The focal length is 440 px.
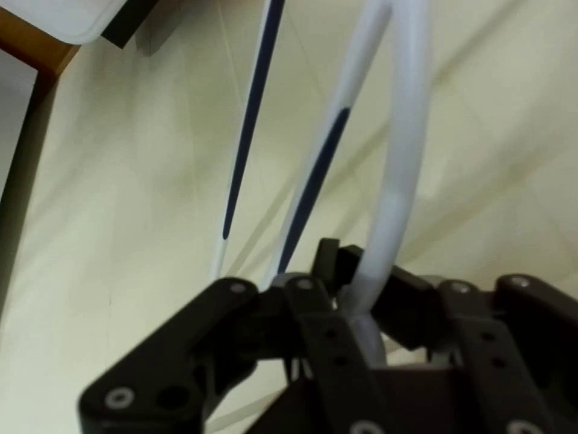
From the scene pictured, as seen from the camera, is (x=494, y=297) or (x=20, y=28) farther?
(x=20, y=28)

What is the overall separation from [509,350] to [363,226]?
20.4 cm

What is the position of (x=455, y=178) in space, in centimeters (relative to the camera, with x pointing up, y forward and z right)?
(2.2, 26.8, 9.7)

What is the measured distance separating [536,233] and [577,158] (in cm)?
4.1

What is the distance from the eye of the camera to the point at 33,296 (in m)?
0.692

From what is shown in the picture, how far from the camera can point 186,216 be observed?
1.501 feet

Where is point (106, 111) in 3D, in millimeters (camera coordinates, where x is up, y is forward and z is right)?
(194, 789, -336)

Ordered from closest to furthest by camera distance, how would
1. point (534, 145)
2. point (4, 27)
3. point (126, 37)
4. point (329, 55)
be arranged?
point (534, 145) < point (329, 55) < point (126, 37) < point (4, 27)

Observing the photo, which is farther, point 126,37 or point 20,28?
point 20,28

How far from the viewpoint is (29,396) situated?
1.852ft

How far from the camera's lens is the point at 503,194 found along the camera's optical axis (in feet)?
0.808

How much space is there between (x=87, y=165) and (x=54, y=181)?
0.161m

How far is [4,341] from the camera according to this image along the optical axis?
2.337 feet

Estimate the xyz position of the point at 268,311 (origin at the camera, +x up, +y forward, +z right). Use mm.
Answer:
(-26, 122, -6)

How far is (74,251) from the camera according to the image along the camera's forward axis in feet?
2.096

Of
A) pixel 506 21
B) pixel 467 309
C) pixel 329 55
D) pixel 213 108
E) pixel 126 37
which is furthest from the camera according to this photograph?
pixel 126 37

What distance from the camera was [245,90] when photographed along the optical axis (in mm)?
467

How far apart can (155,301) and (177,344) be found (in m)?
0.363

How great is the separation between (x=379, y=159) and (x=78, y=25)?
1.558ft

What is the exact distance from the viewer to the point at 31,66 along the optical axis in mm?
1130

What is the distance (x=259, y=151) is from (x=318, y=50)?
0.105 m

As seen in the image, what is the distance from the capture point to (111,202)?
61.1cm

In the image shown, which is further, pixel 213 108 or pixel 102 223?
pixel 102 223
